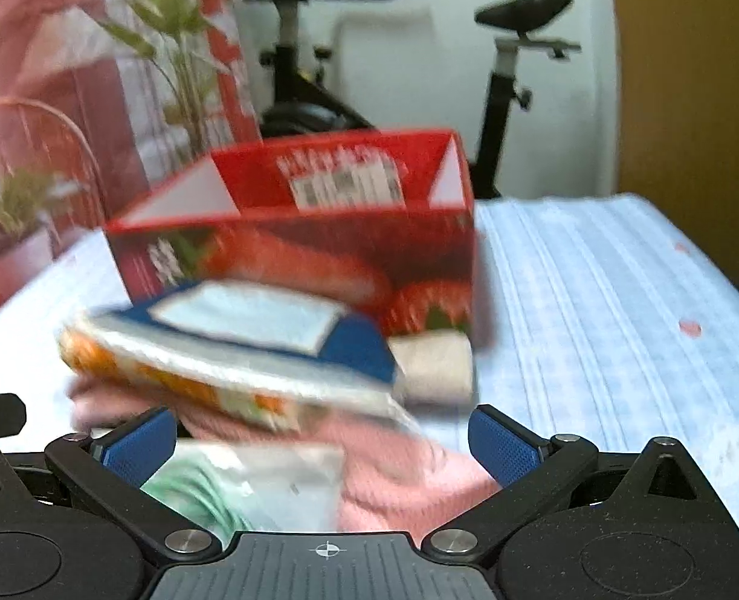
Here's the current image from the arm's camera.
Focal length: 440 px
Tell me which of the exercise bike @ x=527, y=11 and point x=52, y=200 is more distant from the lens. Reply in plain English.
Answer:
It's the exercise bike @ x=527, y=11.
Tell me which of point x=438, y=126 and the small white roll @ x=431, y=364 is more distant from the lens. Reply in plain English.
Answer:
It's point x=438, y=126.
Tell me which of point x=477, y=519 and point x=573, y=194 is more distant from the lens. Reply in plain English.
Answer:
It's point x=573, y=194.
